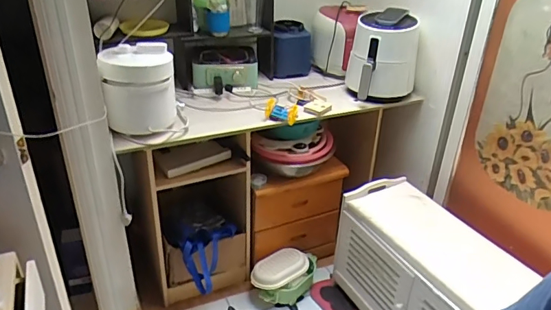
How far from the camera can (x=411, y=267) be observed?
4.832 feet

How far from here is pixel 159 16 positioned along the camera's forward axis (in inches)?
72.38

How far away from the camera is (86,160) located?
1347 millimetres

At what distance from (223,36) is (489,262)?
126.5cm

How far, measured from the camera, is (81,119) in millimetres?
1318

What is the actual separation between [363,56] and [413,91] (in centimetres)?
25.3

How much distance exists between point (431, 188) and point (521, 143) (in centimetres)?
43.0

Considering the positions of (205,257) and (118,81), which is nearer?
(118,81)

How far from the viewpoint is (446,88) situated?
186.1cm

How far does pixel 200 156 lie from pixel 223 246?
1.218ft

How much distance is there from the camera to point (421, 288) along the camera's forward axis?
1435 mm

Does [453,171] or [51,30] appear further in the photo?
[453,171]

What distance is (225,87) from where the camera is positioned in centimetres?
179.5

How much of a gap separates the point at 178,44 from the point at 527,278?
1.499 metres

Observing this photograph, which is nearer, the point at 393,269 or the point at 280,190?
the point at 393,269

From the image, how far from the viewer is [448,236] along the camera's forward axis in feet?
5.253

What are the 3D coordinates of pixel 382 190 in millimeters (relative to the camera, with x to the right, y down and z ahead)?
(397, 131, 1720)

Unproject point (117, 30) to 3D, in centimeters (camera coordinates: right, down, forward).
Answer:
(-61.1, -48.1, 178.6)

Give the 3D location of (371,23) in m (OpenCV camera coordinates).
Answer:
(0.355, -0.488, 1.716)

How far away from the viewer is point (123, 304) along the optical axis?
1679 millimetres

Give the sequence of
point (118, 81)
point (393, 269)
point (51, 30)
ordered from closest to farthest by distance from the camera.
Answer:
point (51, 30)
point (118, 81)
point (393, 269)

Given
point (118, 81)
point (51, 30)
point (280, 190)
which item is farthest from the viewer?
point (280, 190)

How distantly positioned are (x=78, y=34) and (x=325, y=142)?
3.073 ft
